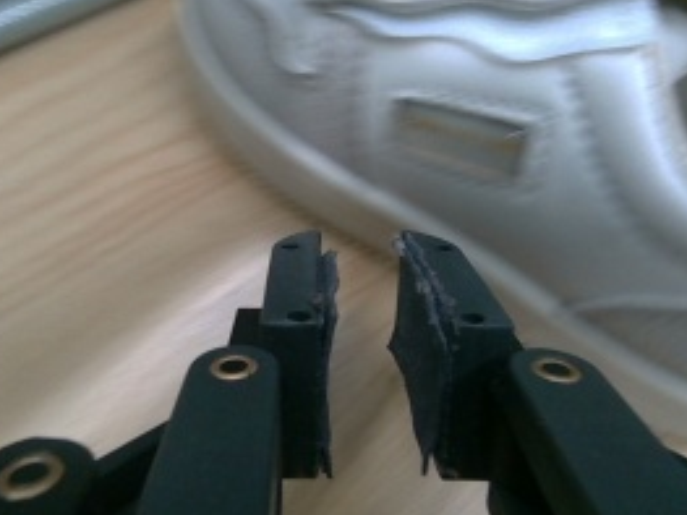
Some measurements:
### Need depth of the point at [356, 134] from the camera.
~11.4 cm.

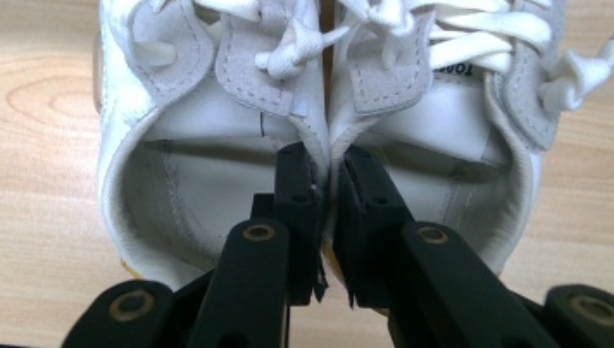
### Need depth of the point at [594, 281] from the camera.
~19.9 cm.

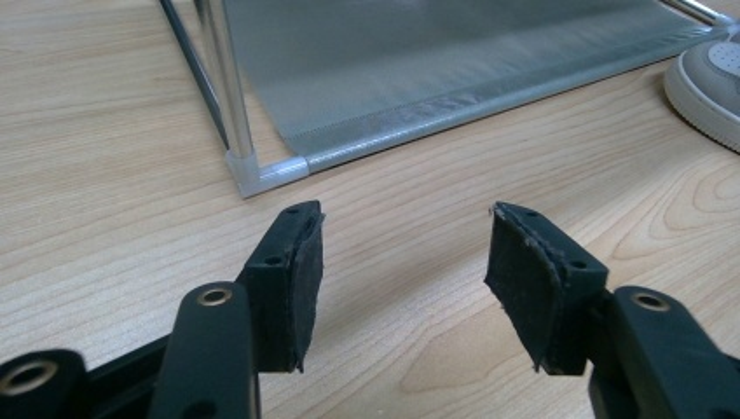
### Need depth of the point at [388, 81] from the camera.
~25.6 cm.

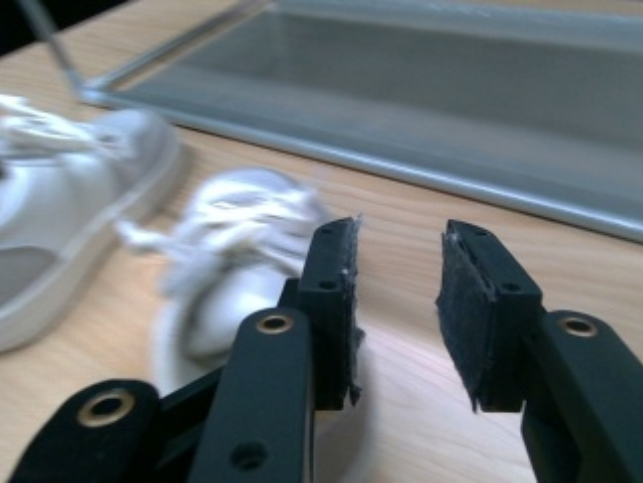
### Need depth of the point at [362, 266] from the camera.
~21.0 cm.

